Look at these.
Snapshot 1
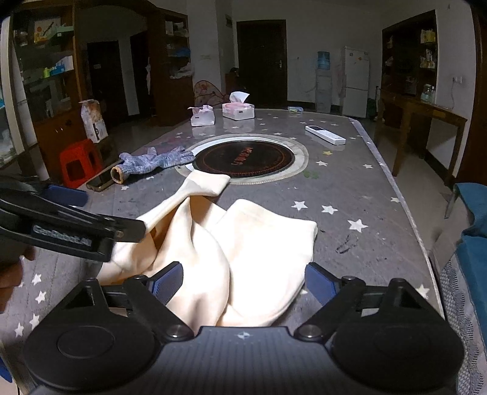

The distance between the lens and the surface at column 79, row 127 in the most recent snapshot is 5.6 ft.
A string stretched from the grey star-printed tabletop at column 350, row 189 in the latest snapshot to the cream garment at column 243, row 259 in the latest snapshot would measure 0.8 ft.
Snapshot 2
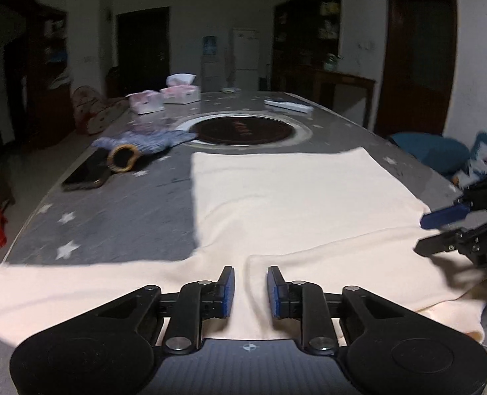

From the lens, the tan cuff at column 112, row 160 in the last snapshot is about 1.1 ft away.
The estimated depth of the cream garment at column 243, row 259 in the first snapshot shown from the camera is 0.8 ft.
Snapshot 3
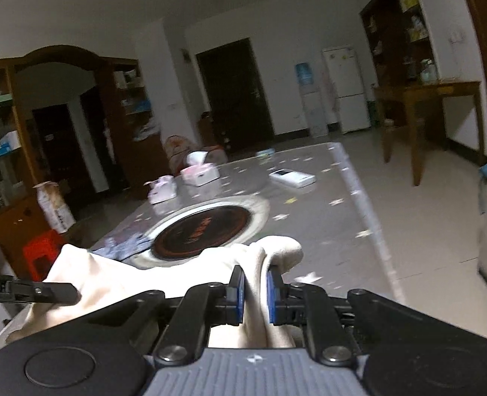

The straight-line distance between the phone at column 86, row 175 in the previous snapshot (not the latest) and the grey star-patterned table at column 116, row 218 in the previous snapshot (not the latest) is 0.4 ft.
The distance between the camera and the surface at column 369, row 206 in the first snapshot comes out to 1.1 ft.
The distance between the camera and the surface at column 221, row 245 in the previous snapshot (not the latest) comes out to 0.6 ft.
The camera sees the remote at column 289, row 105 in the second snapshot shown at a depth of 2.3 ft.
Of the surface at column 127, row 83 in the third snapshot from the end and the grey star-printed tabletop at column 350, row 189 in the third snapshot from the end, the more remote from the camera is the surface at column 127, row 83 in the third snapshot from the end.
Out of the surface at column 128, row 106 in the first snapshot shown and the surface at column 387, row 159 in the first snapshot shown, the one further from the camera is the surface at column 128, row 106 in the first snapshot shown.
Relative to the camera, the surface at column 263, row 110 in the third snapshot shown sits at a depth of 15.9 ft.
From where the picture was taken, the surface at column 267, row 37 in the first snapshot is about 12.2 ft away.
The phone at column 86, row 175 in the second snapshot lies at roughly 1.0 ft from the camera.
